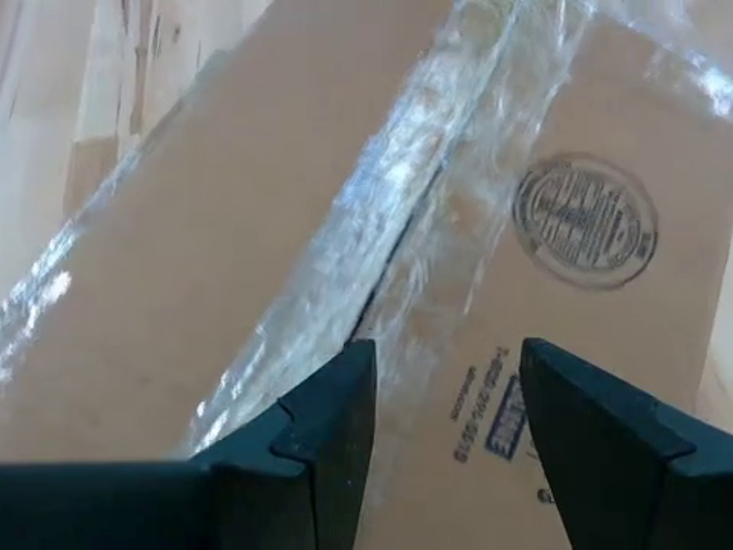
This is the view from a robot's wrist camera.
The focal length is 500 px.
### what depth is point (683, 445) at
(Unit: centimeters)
5.8 centimeters.

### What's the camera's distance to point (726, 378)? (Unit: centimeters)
23.7 centimeters.

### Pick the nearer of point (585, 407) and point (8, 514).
Point (8, 514).

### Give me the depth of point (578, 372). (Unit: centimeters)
8.3 centimeters.

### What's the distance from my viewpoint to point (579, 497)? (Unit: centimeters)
7.7 centimeters.

